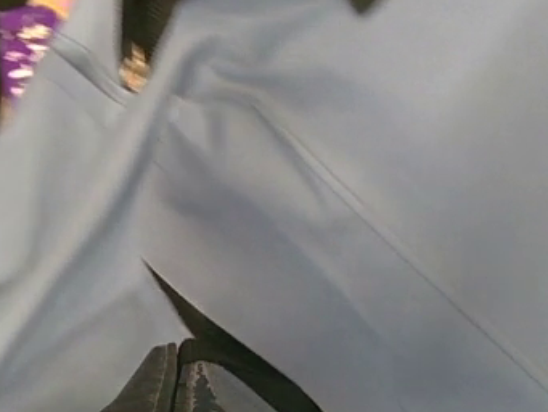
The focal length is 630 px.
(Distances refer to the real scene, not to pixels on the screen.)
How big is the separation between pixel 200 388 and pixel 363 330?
0.323ft

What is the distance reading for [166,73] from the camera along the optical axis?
0.20 metres

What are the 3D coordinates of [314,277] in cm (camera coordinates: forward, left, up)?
(20.0, -1.2, -2.3)

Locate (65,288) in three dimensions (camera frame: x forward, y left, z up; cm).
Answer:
(19.7, 6.8, -2.7)

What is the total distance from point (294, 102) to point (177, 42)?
0.141ft

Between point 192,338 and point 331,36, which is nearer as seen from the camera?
point 192,338

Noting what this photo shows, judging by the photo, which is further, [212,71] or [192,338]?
[212,71]

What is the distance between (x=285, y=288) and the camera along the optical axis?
19.5 cm

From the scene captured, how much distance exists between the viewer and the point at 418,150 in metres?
0.20

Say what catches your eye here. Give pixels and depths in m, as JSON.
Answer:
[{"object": "bag", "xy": [462, 107], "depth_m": 0.199}, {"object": "purple patterned scrap", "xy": [24, 44], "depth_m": 0.271}]

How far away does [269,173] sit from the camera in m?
0.20

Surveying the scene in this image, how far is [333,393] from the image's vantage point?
0.19m

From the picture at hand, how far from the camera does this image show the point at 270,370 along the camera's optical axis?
19.1 cm

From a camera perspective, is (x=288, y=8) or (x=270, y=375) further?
(x=288, y=8)

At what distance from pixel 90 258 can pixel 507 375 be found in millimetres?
137

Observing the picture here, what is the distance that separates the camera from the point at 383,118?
20.4cm

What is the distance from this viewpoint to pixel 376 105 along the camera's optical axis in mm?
205

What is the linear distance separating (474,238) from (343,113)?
57 millimetres
